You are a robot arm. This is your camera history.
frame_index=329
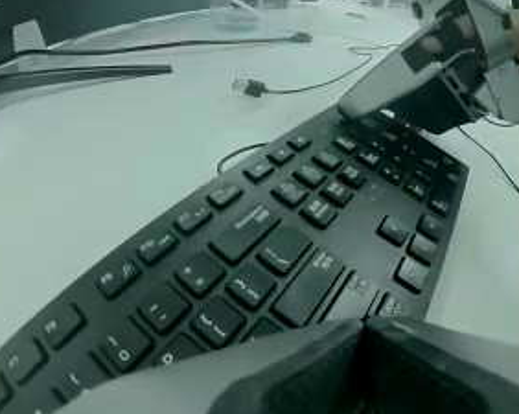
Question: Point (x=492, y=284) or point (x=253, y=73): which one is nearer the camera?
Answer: point (x=492, y=284)

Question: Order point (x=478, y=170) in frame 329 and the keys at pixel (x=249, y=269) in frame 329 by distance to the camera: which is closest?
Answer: the keys at pixel (x=249, y=269) in frame 329

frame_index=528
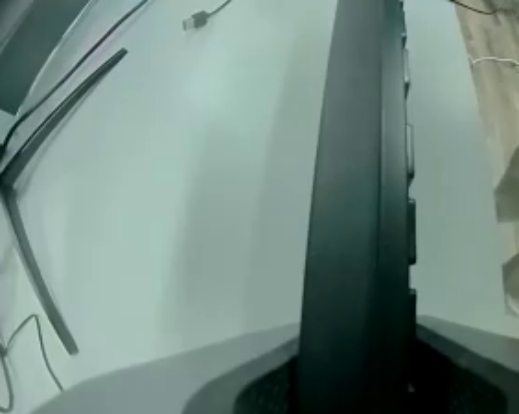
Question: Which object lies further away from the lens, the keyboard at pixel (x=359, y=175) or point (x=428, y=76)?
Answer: point (x=428, y=76)

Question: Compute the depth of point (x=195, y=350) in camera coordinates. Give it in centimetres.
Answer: 18.6cm

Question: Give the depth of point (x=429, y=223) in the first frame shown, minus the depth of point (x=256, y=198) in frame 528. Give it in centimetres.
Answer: -7.4cm

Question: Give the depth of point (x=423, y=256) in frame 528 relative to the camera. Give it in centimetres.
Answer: 15.4cm

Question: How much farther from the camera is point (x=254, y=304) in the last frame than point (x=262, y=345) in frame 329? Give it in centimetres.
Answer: 9.9cm

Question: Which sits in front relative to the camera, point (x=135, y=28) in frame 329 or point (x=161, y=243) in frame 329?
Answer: point (x=161, y=243) in frame 329

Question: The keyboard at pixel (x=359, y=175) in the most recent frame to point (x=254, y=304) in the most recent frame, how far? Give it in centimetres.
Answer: 14.1cm

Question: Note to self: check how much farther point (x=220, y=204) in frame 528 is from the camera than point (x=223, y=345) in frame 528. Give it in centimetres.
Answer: 3.5cm

